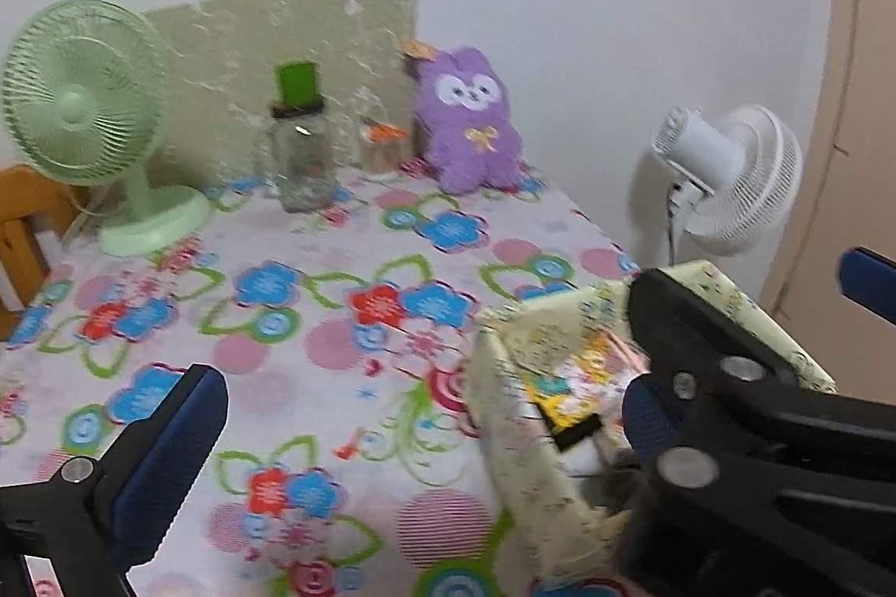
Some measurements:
Would moving the gripper leftward in the image take it from the purple plush toward the white floor fan @ x=737, y=164?
No.
To guard the white floor fan @ x=737, y=164 against a sideways collision with the purple plush, on which side of the white floor fan @ x=737, y=164 should a bumper go, right or left?
Left.
If the robot kept only the left half of the image, would the green fan @ x=82, y=91 still be visible?
Yes.
With fake shallow focus locked on the nearest part of the scene, which of the purple plush or the green fan @ x=82, y=91 would look crisper?
The green fan.
